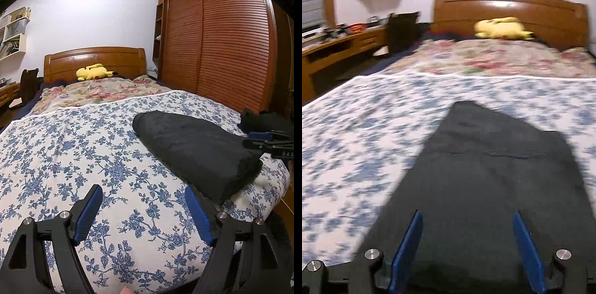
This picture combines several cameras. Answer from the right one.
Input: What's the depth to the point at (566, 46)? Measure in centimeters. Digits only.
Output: 140.7
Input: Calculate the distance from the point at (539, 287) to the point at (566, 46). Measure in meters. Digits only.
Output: 1.875
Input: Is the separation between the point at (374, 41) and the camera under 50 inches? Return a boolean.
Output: False
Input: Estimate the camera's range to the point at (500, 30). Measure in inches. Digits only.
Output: 55.3
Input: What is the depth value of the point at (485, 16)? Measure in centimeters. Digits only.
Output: 153.6
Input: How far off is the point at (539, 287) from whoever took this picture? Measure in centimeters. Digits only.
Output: 6.1
